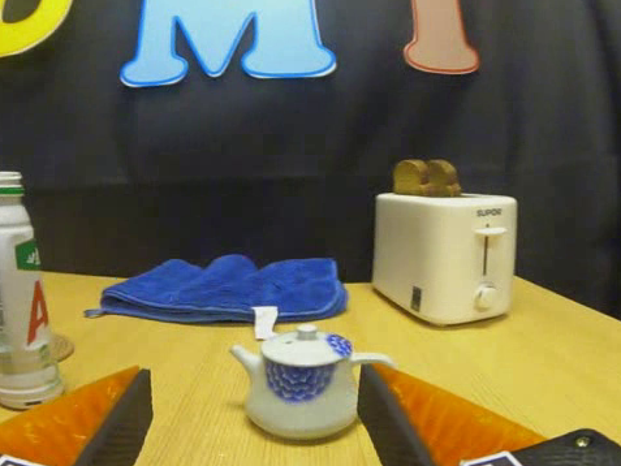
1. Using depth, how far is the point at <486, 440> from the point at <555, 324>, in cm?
42 centimetres.
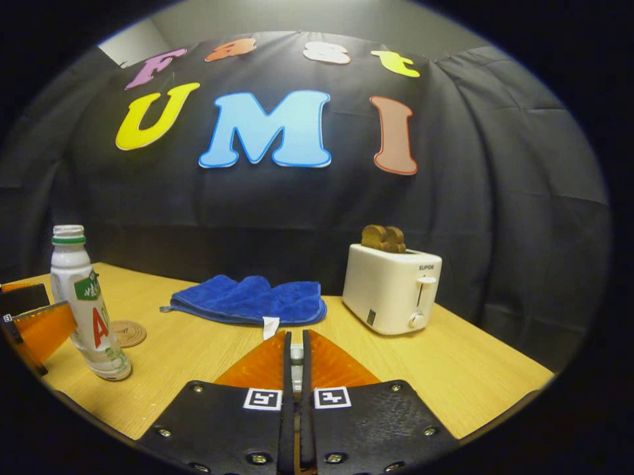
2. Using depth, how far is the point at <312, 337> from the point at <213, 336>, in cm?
26 centimetres.
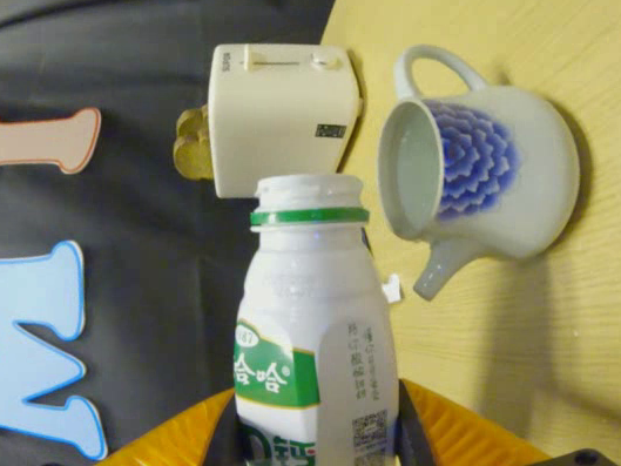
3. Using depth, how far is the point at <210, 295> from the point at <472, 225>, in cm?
46 centimetres.
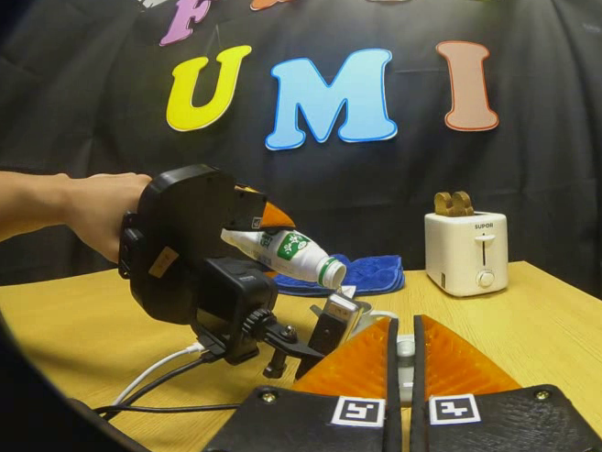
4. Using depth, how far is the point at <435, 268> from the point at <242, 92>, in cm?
78 centimetres.
